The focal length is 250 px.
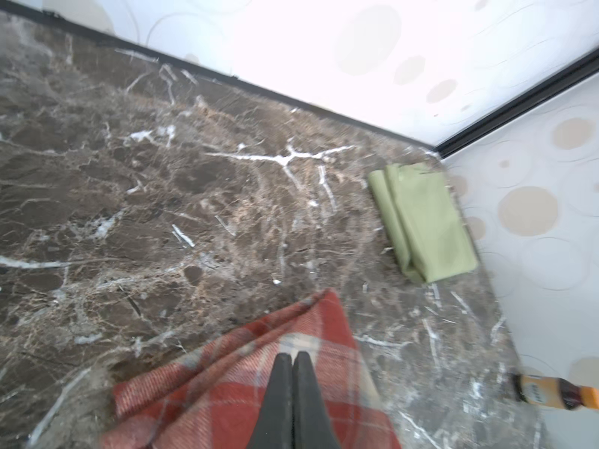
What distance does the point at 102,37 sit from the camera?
0.843 feet

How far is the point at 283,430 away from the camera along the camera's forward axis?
6.2 centimetres

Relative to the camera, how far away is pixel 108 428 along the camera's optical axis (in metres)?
0.16

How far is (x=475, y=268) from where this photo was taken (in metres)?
0.55

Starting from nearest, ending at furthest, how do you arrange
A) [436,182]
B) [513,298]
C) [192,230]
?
1. [192,230]
2. [436,182]
3. [513,298]

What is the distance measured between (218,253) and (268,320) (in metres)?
0.08

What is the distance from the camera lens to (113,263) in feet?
0.64

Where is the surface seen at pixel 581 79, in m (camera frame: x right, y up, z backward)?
(0.541, 0.262, -0.503)

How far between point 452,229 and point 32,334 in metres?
0.57

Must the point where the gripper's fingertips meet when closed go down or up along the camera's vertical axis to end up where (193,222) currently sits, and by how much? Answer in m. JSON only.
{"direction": "up", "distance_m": 0.053}

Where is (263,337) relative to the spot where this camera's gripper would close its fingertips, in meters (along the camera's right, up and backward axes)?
(-0.027, -0.040, -0.123)

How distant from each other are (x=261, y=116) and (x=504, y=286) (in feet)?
2.17

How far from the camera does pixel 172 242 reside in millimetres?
224

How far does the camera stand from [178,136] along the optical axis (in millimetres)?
259

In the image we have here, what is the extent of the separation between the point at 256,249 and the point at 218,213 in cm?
5.3

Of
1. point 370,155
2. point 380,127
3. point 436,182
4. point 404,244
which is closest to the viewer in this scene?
point 404,244

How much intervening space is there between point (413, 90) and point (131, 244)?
1.705 ft

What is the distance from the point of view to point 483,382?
431mm

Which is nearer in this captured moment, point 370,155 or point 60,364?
point 60,364

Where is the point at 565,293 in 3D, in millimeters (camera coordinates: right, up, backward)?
(544, -132, -533)

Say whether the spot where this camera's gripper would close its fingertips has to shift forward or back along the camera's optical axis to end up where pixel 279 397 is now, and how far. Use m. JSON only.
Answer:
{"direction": "back", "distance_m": 0.023}

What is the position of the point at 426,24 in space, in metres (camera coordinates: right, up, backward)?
(0.182, 0.269, -0.369)

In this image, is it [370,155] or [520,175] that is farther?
[520,175]

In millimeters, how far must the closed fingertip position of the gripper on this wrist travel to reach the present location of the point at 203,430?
104

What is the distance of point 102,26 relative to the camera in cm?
26.6

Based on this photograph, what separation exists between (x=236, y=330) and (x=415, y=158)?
507 mm

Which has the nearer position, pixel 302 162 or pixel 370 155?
pixel 302 162
